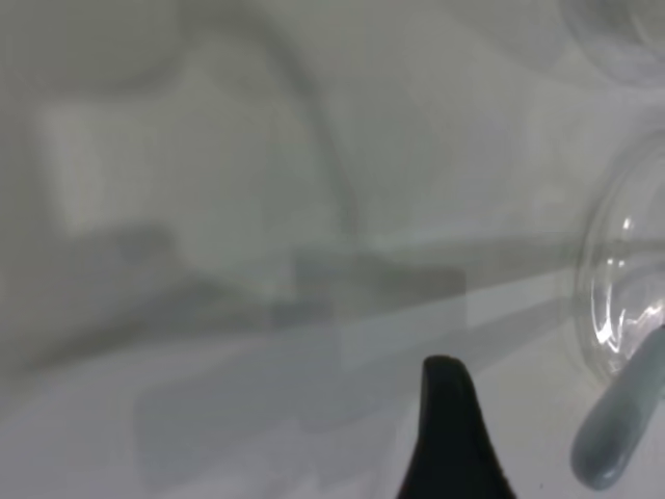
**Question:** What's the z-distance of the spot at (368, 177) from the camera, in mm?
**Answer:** roughly 148mm

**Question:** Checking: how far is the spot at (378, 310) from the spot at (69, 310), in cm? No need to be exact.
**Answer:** roughly 7cm

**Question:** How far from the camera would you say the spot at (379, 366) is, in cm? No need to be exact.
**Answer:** roughly 16cm

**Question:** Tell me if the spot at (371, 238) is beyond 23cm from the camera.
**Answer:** nope

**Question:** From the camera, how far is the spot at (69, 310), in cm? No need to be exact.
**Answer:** roughly 12cm

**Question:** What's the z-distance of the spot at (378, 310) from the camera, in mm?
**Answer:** roughly 157mm

